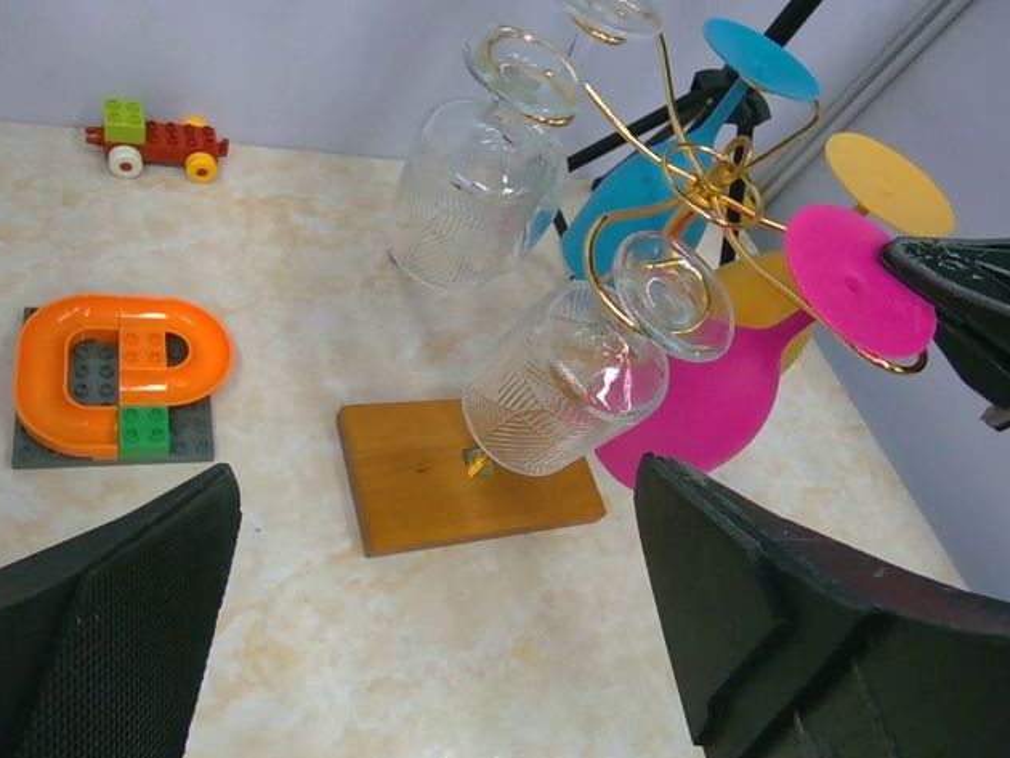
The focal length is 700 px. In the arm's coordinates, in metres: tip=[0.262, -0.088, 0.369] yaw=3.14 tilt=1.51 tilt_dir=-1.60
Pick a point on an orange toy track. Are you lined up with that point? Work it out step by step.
Orange toy track: at (72, 428)
Spot straight below the gripper: (239, 742)
Gap right in the picture ≈ -0.142 m
Gap up in the picture ≈ 0.174 m
Picture right, in the arm's axes = (cos(yaw), sin(yaw)) = (cos(3.14), sin(3.14)) = (-1.000, 0.002)
Picture up, in the arm's axes = (-sin(yaw), cos(yaw)) = (-0.002, -1.000)
Move = gap right · picture right + gap up · picture up = -0.142 · (-1.000, 0.002) + 0.174 · (-0.002, -1.000) = (0.142, -0.174) m
New position = tip + move = (0.262, -0.088) + (0.142, -0.174) = (0.404, -0.262) m
Length of the move = √(0.142² + (-0.174)²) = 0.225 m
Lined up (within 0.02 m)? 0.225 ≥ 0.02, so no
